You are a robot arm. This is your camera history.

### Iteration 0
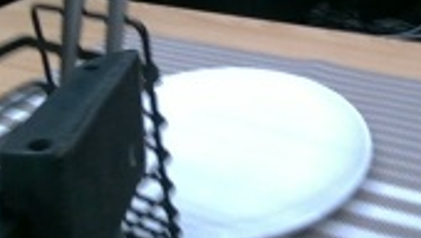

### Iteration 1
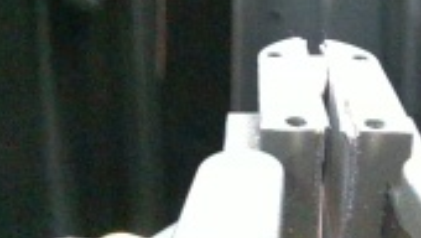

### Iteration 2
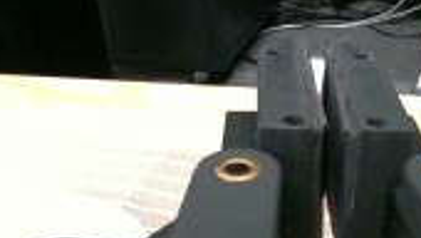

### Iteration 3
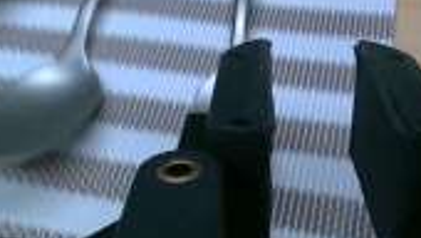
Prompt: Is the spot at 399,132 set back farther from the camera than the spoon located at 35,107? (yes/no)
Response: No

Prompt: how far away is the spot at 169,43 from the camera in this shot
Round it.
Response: The z-distance from the camera to the spot at 169,43 is 0.18 m.

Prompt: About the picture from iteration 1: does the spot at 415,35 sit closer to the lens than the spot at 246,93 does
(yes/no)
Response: No

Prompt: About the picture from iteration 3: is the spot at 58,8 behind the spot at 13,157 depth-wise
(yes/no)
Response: Yes

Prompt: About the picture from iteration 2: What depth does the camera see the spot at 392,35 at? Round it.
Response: The spot at 392,35 appears at a camera distance of 1.69 m.

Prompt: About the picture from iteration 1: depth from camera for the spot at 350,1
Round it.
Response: The camera sees the spot at 350,1 at a depth of 1.68 m.

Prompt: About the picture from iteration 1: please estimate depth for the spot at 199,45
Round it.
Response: From the lens, the spot at 199,45 is about 1.55 m away.

